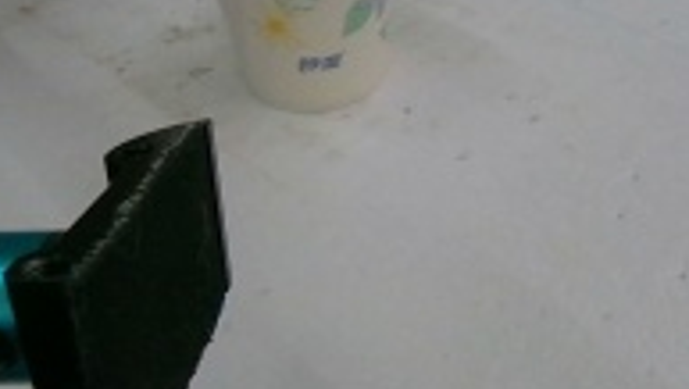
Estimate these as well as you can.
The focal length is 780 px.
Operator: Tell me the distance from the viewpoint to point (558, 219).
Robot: 22.9 cm
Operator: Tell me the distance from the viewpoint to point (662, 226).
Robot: 22.3 cm
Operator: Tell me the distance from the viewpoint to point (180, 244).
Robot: 9.9 cm
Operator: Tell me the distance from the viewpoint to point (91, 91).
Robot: 29.8 cm
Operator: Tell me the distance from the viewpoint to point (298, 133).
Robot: 27.0 cm
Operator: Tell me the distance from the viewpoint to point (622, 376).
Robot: 18.7 cm
